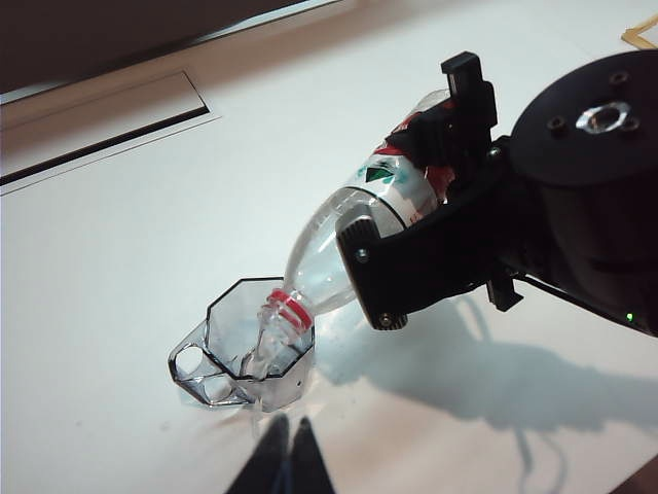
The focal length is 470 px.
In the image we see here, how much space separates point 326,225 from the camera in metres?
0.276

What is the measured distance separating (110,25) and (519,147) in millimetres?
591

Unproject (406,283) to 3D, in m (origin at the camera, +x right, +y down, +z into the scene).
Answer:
(0.036, 0.018, 0.244)

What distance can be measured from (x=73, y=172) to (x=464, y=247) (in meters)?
0.486

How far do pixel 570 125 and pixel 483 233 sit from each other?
3.29 inches

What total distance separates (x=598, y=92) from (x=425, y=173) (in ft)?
0.413

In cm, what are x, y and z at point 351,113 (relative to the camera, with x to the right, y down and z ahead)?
(1.7, -17.3, 60.2)

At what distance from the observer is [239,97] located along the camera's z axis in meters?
0.618

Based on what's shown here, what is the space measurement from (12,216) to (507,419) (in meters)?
0.539

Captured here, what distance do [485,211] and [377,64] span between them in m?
0.488

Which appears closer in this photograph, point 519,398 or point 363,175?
point 363,175

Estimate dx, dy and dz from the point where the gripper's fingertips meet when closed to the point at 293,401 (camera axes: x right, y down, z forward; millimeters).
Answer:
(-29, 93, 304)

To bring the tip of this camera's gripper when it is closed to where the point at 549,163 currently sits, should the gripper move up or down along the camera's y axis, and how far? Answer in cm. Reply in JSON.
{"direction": "up", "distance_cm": 6.8}

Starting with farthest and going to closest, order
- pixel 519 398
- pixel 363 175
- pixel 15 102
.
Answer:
pixel 15 102 > pixel 519 398 > pixel 363 175

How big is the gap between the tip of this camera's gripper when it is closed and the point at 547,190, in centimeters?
12.3

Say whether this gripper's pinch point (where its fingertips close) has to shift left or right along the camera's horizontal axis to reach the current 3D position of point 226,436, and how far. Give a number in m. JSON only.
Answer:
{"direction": "left", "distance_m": 0.083}

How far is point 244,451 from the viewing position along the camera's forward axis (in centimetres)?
38.2

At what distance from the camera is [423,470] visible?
37.5 centimetres

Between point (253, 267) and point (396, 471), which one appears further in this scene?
point (253, 267)

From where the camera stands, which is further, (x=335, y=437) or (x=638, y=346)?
(x=638, y=346)

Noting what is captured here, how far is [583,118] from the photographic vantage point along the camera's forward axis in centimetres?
16.1

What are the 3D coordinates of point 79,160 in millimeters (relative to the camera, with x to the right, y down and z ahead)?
(-305, -104, 554)

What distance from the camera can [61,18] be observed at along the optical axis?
548 millimetres

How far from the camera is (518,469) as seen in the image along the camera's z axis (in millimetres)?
376

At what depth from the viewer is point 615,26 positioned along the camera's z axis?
2.343 feet

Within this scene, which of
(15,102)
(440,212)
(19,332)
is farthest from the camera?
(15,102)

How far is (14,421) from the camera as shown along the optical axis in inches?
15.46
